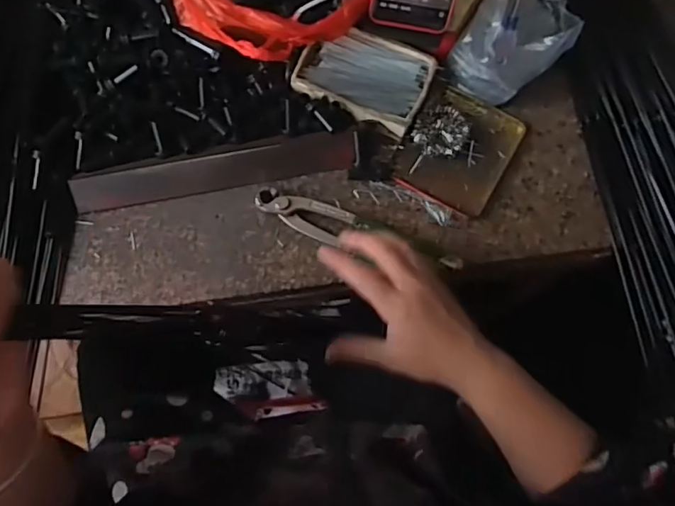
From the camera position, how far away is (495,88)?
543mm

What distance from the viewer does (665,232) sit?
0.51 m

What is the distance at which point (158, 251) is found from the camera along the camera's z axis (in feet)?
1.69

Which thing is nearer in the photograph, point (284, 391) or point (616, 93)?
point (616, 93)

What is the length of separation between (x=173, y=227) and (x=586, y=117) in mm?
428

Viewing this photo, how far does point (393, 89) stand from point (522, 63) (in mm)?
123

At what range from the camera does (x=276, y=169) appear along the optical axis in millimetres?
539

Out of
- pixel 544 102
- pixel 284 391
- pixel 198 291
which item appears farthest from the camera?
pixel 284 391

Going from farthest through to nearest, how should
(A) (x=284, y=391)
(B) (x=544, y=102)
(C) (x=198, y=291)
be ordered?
(A) (x=284, y=391)
(B) (x=544, y=102)
(C) (x=198, y=291)

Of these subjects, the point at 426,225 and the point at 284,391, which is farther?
the point at 284,391

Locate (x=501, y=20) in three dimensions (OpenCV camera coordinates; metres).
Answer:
(0.159, -0.227, 0.527)

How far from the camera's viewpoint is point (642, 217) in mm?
523

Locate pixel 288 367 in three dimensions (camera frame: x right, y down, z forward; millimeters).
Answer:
(-110, 250, 1200)

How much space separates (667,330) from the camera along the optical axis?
1.644 feet

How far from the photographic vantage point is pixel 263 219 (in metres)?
0.53

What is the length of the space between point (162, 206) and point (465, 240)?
0.977 feet

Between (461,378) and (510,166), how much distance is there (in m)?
0.24

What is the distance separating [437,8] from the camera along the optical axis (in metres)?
0.50

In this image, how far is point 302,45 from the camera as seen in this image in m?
0.54

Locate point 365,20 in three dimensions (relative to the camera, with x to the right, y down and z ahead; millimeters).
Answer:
(27, -229, 525)

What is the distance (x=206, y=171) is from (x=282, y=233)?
9.9 cm

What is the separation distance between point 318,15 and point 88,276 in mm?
336

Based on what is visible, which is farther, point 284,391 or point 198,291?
point 284,391
